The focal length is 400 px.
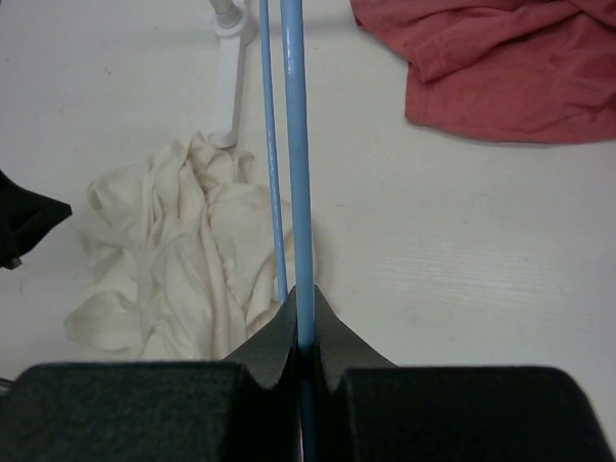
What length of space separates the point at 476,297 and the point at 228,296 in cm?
25.0

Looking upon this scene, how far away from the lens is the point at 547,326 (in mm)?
369

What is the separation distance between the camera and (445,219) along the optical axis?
1.377 feet

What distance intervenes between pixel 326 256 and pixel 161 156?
0.249 m

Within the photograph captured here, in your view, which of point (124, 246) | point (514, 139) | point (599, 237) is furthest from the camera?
point (124, 246)

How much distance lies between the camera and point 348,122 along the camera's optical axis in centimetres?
48.0

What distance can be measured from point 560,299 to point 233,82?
0.446 metres

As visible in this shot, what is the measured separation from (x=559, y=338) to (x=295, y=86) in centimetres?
38.9

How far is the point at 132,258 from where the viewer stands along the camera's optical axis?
0.485 meters

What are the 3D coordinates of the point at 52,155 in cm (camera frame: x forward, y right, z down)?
(60.7, -38.8, -11.4)

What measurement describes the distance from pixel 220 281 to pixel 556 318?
1.071ft

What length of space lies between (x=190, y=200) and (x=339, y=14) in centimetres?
31.0

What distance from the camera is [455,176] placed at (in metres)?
0.428

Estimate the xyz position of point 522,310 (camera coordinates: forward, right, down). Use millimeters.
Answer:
(378, 204, 75)

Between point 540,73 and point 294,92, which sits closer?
point 294,92

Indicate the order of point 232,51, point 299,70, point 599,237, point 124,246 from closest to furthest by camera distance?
point 299,70
point 599,237
point 124,246
point 232,51

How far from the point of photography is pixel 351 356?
8.2 centimetres

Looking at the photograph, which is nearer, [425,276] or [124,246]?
[425,276]

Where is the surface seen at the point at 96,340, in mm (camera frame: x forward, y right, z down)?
(498, -264, 137)

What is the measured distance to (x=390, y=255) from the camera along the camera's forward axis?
1.398ft

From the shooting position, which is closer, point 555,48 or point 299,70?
point 299,70

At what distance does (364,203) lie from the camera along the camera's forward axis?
0.449 metres

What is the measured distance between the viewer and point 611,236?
372 mm
